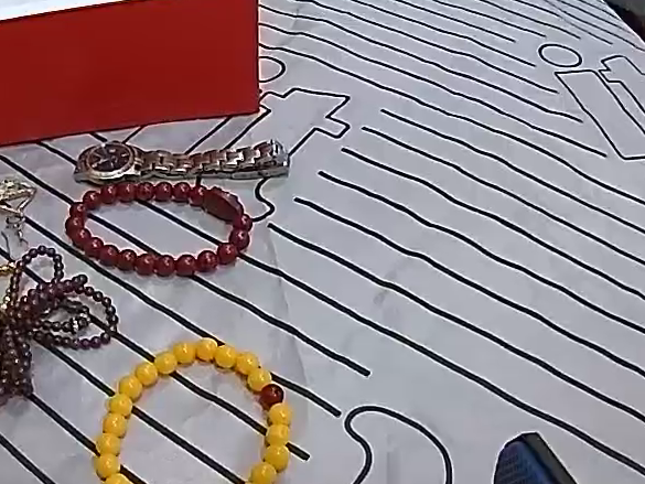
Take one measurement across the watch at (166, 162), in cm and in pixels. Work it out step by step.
Actual span ≈ 9.1 cm
Edges: (76, 163), (288, 161)
Span in the image = √((288 - 76)² + (163 - 161)²) = 212 px
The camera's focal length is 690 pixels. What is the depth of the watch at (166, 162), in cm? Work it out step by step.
Depth = focal length · actual span / span in the image = 690 · 9.1 / 212 = 29.6 cm
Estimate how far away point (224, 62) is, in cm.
29.4
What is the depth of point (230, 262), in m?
0.258
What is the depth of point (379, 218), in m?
0.269
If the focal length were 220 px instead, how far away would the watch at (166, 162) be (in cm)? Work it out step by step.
Depth = focal length · actual span / span in the image = 220 · 9.1 / 212 = 9.4 cm
